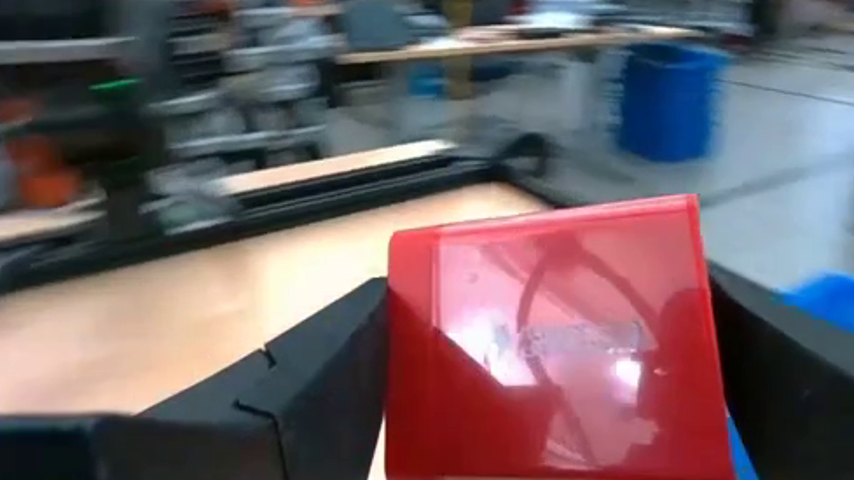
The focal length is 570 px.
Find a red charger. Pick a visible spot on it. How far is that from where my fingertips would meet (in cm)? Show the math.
Where the fingertips would meet: pixel (548, 298), depth ≈ 10.9 cm
Red charger: pixel (554, 395), depth ≈ 8.5 cm
Ahead = object depth − fingertip depth = 8.5 − 10.9 = -2.4 cm
Right of the fingertips ≈ -0.1 cm
Down from the fingertips ≈ 1.1 cm
Straight-line distance = √(ahead² + right² + down²) = √((-2.4)² + (-0.1)² + 1.1²) = 2.6 cm
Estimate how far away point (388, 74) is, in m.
2.445
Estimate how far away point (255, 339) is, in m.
0.381
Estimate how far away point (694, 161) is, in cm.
332.6
